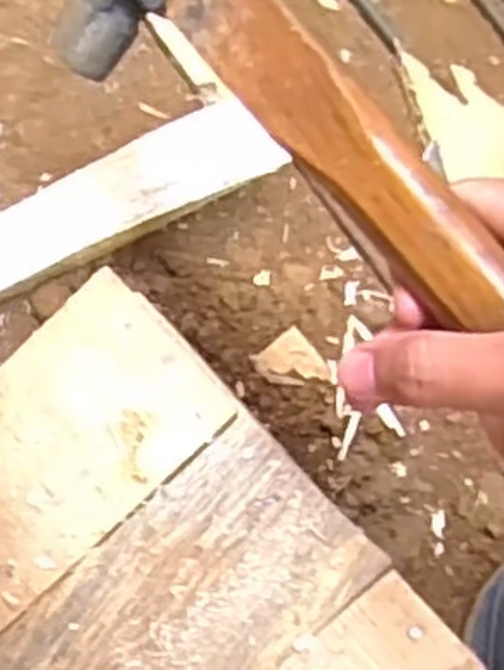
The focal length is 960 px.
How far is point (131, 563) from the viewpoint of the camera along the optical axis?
40.8cm

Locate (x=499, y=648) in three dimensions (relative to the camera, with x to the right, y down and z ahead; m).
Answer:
(0.123, 0.157, 0.480)

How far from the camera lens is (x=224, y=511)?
1.352 feet

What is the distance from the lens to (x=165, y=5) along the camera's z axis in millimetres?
322

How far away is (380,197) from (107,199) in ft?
0.69

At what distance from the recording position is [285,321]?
1.748 feet

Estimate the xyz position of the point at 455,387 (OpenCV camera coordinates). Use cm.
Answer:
(5.5, 1.6, 27.7)

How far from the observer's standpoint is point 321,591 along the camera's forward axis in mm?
408

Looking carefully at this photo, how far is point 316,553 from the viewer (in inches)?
16.14

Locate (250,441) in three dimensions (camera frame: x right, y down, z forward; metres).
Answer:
(-0.001, 0.047, 0.418)

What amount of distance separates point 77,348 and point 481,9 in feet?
1.16

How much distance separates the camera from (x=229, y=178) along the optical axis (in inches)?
19.85

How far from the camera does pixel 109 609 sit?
404 millimetres

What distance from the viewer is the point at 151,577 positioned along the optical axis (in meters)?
0.41
